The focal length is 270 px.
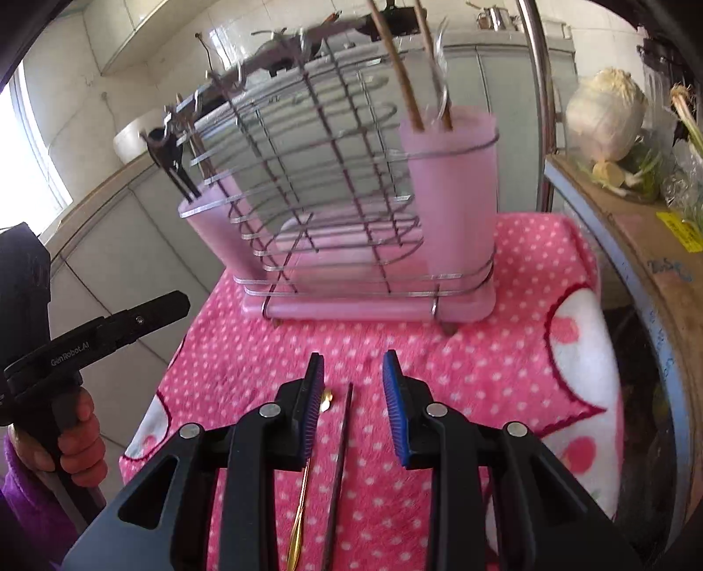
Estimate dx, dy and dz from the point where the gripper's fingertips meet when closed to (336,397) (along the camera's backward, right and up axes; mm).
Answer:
(-90, -15, -56)

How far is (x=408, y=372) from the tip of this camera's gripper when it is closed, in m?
0.102

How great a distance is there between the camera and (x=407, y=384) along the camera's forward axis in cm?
9.4

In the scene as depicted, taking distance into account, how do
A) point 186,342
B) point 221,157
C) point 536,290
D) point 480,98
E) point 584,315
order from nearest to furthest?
point 584,315 < point 536,290 < point 186,342 < point 480,98 < point 221,157

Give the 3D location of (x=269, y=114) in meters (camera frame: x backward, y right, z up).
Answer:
(-0.785, -0.299, 0.625)

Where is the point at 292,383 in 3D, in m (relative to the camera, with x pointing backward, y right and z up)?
(-0.096, -0.023, -0.035)

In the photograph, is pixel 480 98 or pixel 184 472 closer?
pixel 184 472

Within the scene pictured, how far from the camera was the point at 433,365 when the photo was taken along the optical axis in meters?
0.213

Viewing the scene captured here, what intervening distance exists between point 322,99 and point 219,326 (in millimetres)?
801

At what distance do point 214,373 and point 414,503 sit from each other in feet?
0.827

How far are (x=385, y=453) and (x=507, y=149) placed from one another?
3.246ft

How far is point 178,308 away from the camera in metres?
0.151

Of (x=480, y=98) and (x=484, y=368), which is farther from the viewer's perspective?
(x=480, y=98)

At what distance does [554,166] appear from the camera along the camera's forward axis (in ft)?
1.058

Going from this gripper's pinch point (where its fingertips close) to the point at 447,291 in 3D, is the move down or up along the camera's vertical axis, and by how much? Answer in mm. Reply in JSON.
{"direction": "up", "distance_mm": 35}

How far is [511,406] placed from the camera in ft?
0.535

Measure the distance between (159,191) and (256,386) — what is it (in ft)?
3.090

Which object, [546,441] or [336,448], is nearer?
[546,441]

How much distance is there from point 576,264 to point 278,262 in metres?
0.328

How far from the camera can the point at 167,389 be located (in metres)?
0.274

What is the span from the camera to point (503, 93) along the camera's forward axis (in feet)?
1.965

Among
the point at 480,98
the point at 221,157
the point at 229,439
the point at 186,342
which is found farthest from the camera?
the point at 221,157

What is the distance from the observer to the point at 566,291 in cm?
19.7

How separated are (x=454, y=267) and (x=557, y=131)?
41.4cm

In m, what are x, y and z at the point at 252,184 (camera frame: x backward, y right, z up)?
(-1.029, -0.424, 0.446)

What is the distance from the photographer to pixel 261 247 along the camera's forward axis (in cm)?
25.8

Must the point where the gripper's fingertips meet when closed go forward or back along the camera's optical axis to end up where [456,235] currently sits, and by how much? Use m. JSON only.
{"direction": "forward", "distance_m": 0.034}
